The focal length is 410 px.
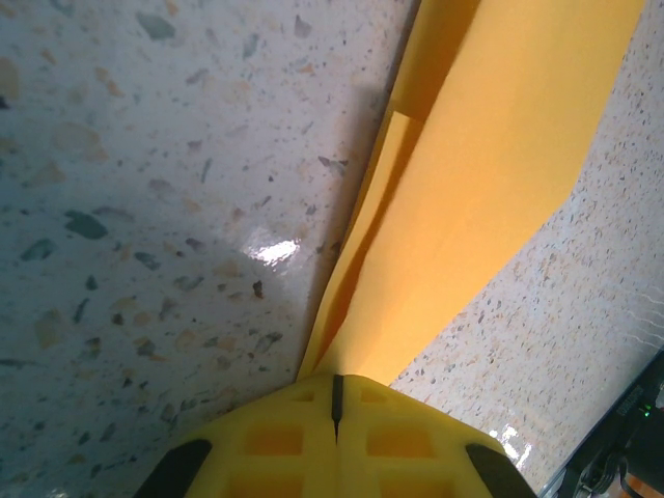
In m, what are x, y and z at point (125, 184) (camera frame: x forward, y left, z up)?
(0.053, 0.027, 0.009)

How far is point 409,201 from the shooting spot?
0.281 ft

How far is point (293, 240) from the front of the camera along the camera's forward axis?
7.3 cm

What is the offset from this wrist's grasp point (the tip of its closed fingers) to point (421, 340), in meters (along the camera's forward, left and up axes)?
(0.019, -0.024, 0.009)

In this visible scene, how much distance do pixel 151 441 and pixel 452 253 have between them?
8.0cm

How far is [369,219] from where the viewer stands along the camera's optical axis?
0.081m

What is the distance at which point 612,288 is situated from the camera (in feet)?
0.706

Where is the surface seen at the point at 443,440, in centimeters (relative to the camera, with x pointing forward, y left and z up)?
(6.3, -1.8, -3.0)

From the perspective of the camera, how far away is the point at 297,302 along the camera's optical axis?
7.9 cm

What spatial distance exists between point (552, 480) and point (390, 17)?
341 mm

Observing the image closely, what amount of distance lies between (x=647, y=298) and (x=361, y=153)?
0.300 metres

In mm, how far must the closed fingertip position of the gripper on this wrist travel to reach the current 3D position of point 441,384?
50

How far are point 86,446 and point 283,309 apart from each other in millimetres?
38

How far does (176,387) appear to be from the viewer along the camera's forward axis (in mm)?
69

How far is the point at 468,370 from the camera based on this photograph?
0.138 m

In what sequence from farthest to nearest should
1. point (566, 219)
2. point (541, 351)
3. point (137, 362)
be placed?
point (541, 351) → point (566, 219) → point (137, 362)

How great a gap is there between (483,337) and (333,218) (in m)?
0.086

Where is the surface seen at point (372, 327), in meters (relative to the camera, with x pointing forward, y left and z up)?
(0.094, -0.010, -0.018)

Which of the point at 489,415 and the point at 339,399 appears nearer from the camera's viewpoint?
the point at 339,399

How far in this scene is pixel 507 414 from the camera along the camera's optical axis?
18.0 cm

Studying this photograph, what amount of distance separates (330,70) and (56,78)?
0.127 feet

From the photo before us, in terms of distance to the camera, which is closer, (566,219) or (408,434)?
(408,434)

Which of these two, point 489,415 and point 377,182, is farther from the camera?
point 489,415

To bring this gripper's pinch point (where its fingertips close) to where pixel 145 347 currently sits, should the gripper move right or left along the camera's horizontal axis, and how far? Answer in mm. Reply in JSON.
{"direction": "left", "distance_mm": 30}

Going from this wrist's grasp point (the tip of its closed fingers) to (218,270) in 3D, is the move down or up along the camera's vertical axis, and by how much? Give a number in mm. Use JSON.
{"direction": "up", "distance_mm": 31}

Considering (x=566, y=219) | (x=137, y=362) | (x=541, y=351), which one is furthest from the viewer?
(x=541, y=351)

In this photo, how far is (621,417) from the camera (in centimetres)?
34.0
